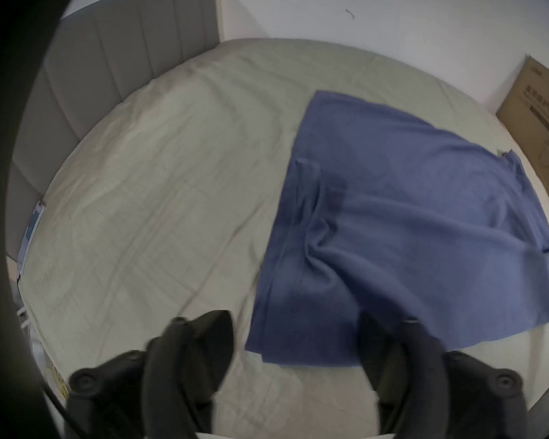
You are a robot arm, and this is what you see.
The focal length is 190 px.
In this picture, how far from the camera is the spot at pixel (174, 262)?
14.5 cm
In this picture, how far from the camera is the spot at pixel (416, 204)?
16.3 cm
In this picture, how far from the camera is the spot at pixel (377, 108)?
25.8 cm
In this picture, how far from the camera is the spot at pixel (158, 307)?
12.6 cm
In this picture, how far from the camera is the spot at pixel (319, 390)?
9.4 cm
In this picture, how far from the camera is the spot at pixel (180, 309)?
12.5 cm
